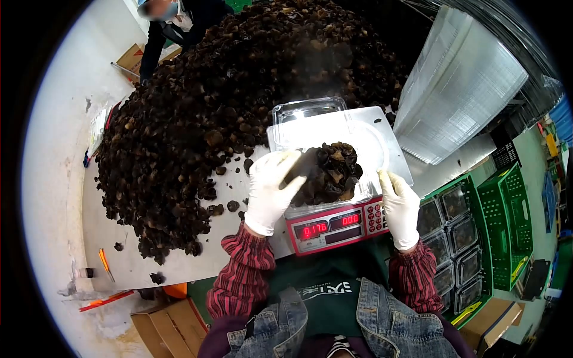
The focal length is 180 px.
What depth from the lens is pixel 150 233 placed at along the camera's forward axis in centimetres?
44.3

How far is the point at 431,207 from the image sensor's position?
1.821 feet

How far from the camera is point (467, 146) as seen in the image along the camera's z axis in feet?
1.687

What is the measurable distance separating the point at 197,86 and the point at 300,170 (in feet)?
1.439

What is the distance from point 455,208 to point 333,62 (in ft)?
2.337

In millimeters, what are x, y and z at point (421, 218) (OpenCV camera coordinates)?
(421, 105, 544)

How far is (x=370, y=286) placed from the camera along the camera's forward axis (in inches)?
10.74

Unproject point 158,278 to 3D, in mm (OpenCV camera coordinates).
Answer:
(-510, 318, 436)

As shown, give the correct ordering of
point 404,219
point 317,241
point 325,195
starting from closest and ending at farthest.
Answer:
point 404,219 < point 325,195 < point 317,241

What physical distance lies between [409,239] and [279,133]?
1.114 feet

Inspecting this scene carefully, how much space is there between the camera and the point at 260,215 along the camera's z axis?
0.275 meters

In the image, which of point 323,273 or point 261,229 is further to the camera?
point 323,273

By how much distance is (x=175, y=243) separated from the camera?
43.0 centimetres

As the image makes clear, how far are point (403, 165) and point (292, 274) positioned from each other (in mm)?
405

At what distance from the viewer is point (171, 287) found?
114.3cm

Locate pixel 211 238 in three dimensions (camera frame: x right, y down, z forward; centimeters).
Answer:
(-26.0, 14.3, 46.5)

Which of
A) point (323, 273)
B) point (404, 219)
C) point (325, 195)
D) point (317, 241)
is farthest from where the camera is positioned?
point (323, 273)

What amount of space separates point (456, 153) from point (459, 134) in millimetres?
289

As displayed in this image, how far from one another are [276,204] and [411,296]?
0.317 meters

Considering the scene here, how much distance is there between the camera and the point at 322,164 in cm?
32.3

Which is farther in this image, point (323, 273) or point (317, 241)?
point (323, 273)

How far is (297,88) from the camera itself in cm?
48.9

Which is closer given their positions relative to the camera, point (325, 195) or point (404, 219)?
point (404, 219)
